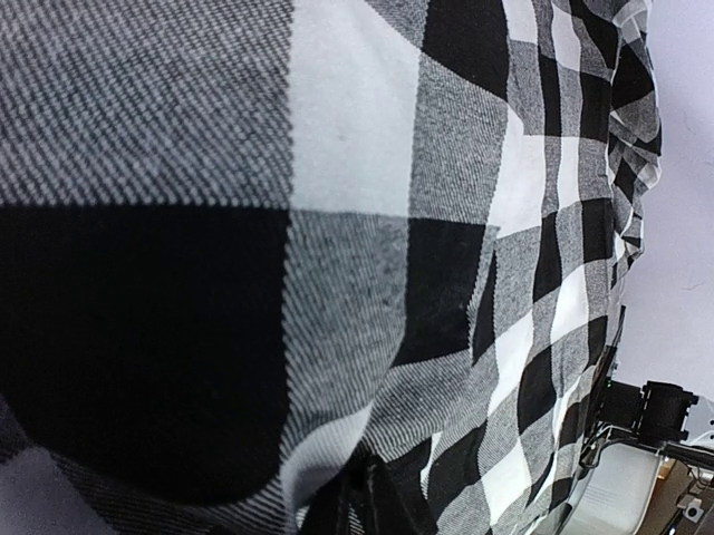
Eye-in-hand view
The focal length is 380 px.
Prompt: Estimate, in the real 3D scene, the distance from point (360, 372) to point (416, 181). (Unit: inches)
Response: 1.6

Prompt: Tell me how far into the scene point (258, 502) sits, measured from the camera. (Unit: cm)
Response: 6.3

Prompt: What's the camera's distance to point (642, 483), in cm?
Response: 52.4

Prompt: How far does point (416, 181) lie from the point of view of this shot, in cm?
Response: 7.8

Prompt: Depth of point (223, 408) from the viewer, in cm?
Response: 5.7

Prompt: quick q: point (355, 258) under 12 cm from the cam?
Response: Yes.

